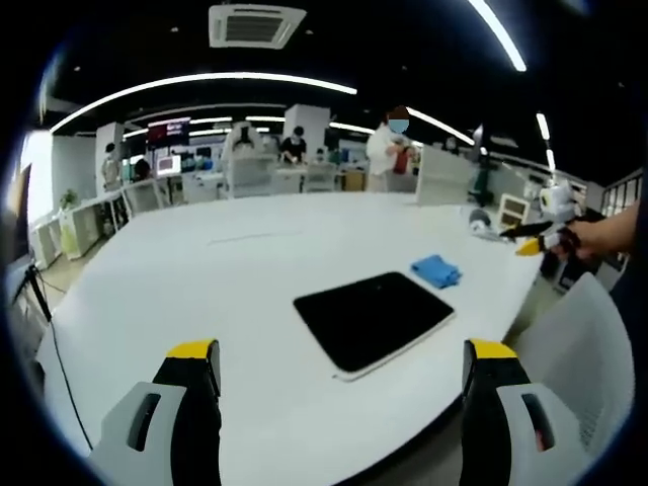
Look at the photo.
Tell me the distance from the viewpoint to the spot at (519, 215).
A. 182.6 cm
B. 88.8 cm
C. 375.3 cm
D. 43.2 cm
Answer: B
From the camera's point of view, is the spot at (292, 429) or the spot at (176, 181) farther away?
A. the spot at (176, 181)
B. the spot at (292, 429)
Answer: A
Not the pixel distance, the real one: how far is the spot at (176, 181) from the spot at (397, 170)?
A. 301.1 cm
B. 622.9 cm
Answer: A
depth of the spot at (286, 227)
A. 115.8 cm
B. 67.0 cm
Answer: B
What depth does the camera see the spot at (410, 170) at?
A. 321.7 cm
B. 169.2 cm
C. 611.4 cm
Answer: B
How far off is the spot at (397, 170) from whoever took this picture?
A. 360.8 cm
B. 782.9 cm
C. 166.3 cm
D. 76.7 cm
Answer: C
